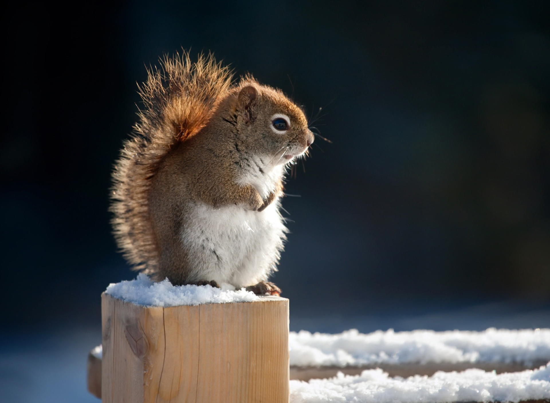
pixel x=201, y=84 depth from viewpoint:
512 millimeters
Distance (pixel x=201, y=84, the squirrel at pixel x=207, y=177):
84 millimeters
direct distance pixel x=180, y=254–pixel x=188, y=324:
52 millimeters
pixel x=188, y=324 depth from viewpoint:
418 millimeters
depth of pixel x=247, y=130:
470 millimeters
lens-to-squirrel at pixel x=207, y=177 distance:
455 millimeters
